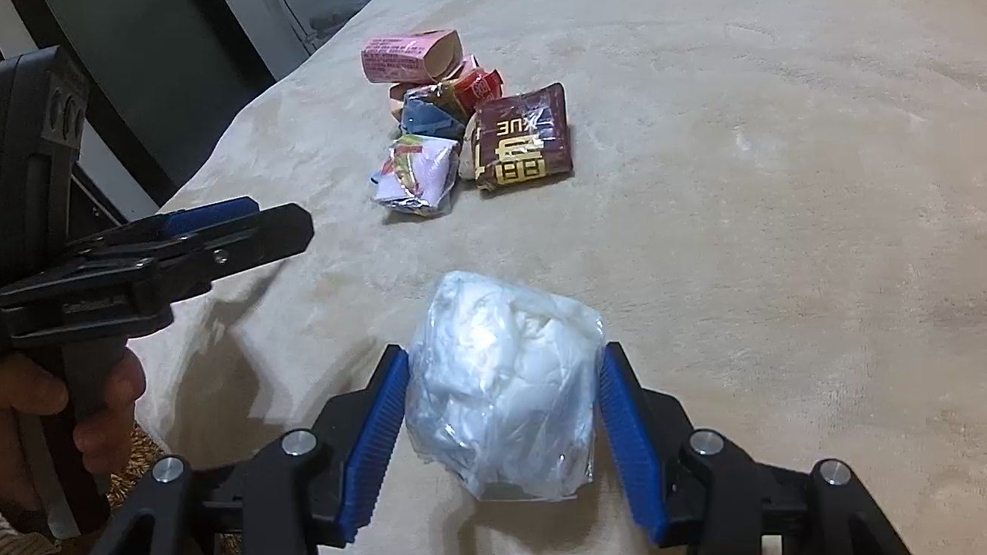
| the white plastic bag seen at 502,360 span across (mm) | 44 |
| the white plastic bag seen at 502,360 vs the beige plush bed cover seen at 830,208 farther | beige plush bed cover |
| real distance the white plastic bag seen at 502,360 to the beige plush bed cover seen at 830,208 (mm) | 155 |
